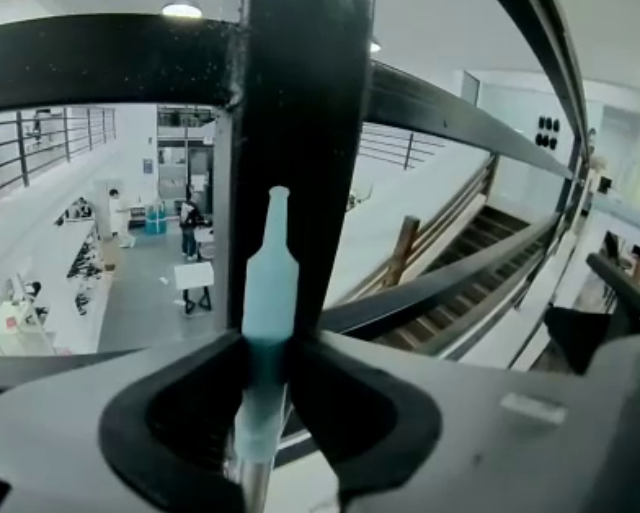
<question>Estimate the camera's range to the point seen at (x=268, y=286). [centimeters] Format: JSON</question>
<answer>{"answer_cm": 9.6}</answer>
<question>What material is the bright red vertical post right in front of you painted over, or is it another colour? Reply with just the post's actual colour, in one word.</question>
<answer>Black</answer>
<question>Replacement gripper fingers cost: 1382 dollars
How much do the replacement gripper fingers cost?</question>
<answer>1382 dollars</answer>
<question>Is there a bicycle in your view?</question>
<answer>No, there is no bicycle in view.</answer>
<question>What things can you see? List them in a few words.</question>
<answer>Pale blue bottle-shaped object, black post, railings, stairs, people, white table</answer>
